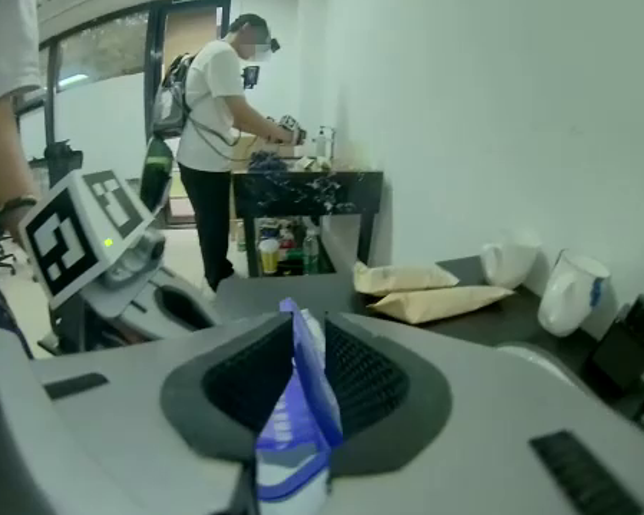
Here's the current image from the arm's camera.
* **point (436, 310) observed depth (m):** 0.242
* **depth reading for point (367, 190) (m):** 0.690
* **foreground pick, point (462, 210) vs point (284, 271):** point (462, 210)
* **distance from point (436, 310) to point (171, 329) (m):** 0.261
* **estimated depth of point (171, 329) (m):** 0.138
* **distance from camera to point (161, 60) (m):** 1.319
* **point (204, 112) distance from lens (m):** 0.673
